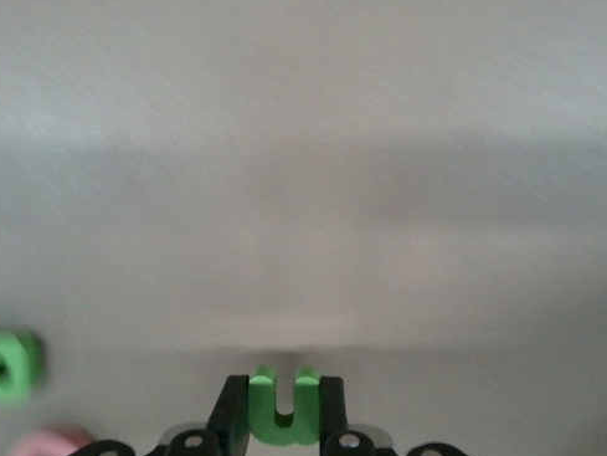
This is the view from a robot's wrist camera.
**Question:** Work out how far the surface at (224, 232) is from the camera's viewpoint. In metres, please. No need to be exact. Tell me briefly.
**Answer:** The camera sees the surface at (224, 232) at a depth of 0.17 metres.

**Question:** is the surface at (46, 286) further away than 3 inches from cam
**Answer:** yes

